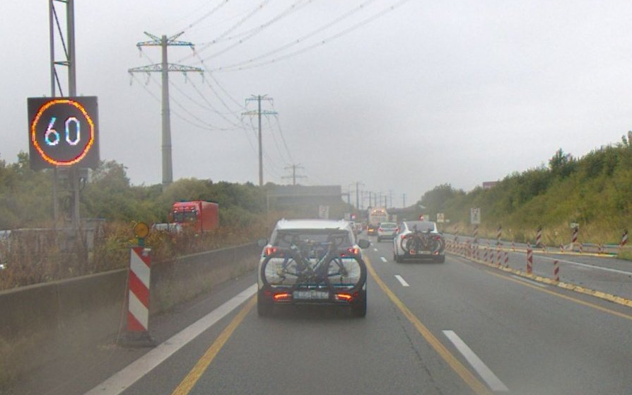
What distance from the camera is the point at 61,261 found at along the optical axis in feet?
56.0

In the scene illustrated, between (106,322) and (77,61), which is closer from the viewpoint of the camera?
(106,322)

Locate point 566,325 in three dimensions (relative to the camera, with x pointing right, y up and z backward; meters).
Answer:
(3.85, -1.87, -17.40)

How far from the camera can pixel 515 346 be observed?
14.5m

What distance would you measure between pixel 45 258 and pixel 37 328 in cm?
413

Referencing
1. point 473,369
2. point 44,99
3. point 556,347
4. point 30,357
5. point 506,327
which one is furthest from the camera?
point 44,99

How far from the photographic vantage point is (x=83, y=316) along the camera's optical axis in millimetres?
13967

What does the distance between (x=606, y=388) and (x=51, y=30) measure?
454 inches

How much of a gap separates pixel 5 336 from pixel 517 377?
5.03 meters

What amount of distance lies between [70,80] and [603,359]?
34.1 feet

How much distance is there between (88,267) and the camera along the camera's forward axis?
55.1 ft

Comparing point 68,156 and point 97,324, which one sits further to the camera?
point 68,156

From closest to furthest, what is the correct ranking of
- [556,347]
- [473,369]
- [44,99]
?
1. [473,369]
2. [556,347]
3. [44,99]

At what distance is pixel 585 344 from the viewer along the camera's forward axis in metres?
14.7

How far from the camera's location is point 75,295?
13859 mm

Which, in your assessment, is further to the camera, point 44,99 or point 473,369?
point 44,99

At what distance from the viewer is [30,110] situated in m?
18.5

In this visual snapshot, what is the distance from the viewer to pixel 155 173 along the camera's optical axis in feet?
47.8

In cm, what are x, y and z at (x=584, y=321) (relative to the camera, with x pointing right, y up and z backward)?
(426, -187, -1797)

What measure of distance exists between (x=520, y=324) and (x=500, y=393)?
284 inches

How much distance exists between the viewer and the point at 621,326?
1738 centimetres

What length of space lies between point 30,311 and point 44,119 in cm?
734

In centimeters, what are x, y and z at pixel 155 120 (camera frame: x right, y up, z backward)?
(-203, 93, -1458)
